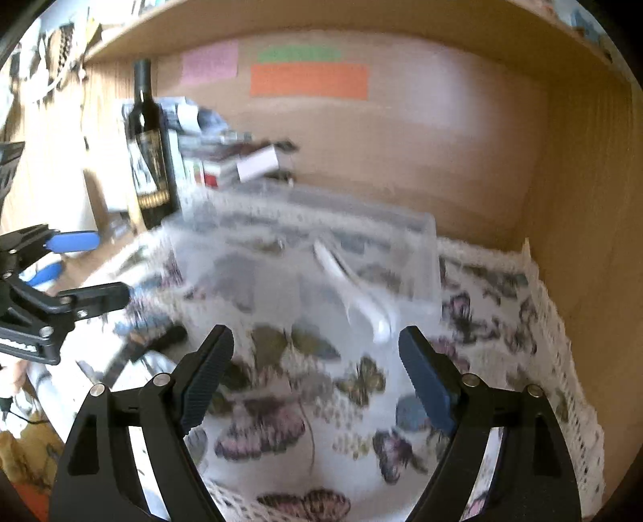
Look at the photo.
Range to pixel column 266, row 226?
About 35.9 centimeters from the camera.
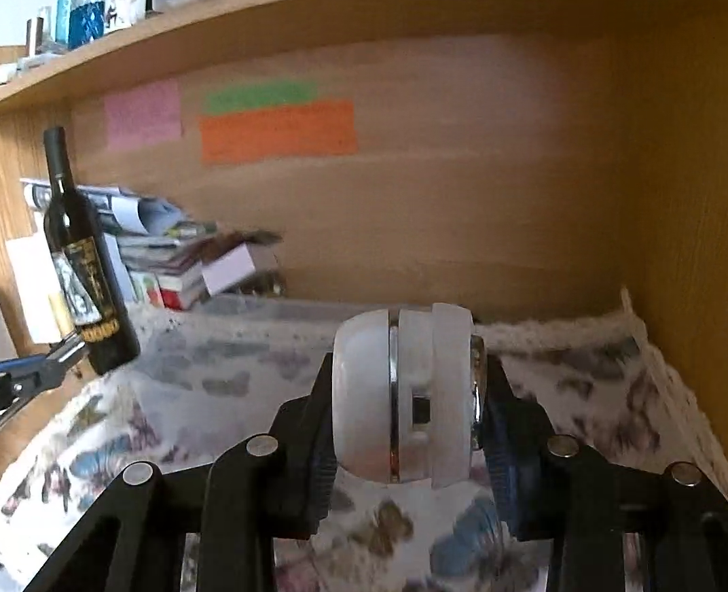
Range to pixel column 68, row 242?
About 36.7 centimeters from the camera.
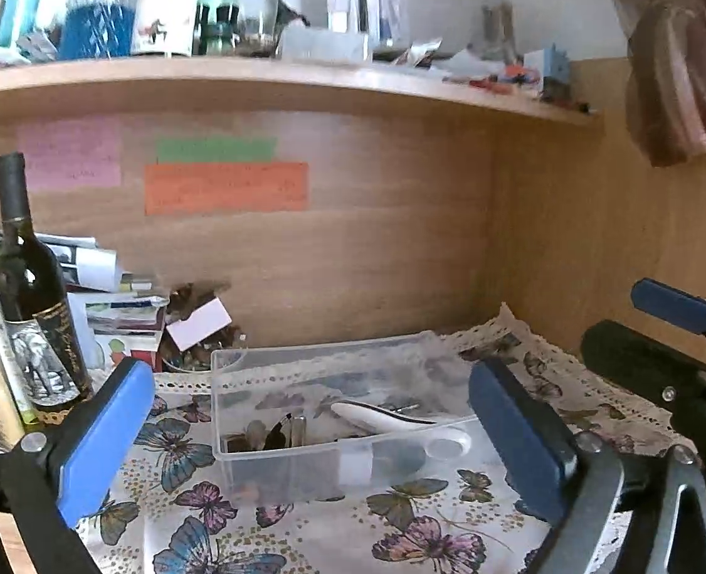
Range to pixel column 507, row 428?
About 8.9 centimeters from the camera.
